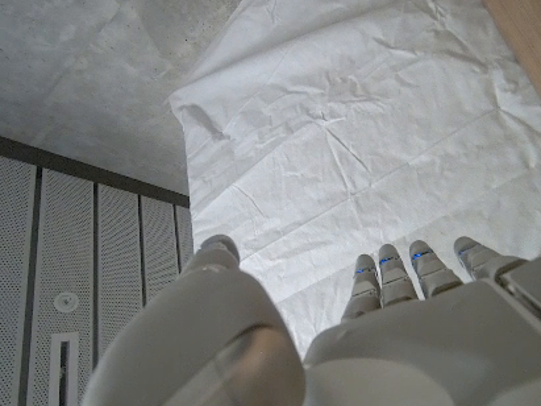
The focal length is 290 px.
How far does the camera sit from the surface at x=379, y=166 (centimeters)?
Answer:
56.3 centimeters.
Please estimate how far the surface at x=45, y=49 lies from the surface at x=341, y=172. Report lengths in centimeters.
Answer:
107.6 centimeters.
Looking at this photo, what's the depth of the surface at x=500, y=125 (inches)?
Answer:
17.2 inches.
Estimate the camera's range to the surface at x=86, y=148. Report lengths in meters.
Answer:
1.532 meters.
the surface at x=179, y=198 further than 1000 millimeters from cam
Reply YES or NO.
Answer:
YES.
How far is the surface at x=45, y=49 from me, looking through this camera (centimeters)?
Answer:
114.3 centimeters.
